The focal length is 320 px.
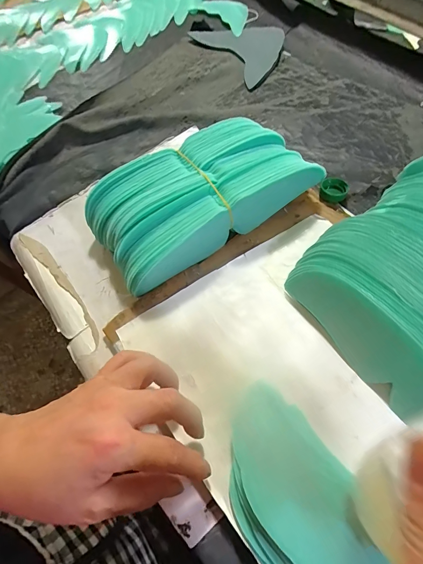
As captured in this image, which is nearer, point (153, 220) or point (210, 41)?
point (153, 220)

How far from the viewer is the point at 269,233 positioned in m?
0.370

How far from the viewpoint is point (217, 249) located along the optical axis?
14.26 inches

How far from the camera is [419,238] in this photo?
11.08 inches

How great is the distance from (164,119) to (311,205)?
0.243 meters

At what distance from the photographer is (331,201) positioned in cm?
38.5

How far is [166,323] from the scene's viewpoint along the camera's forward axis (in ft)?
1.074

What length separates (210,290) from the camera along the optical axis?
0.339 m

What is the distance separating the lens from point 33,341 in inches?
44.09

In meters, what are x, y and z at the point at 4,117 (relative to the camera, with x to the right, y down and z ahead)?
(-0.319, -0.253, 0.497)

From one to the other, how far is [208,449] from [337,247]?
211 millimetres

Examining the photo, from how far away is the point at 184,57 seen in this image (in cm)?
53.2

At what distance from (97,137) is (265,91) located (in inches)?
10.04

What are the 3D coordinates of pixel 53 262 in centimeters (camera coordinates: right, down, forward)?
(-18.7, -2.3, 38.2)

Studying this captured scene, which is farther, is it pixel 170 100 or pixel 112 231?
pixel 170 100

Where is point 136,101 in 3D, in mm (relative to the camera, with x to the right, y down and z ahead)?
(-110, -265, 476)

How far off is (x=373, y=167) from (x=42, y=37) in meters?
0.628

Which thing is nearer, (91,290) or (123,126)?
(91,290)

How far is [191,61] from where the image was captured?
53.0 cm

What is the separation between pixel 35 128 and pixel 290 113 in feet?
1.180

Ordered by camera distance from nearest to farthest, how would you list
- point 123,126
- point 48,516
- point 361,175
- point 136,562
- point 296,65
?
1. point 48,516
2. point 136,562
3. point 361,175
4. point 123,126
5. point 296,65

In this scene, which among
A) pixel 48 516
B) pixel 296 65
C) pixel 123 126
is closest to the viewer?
pixel 48 516

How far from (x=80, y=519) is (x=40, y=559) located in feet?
0.318
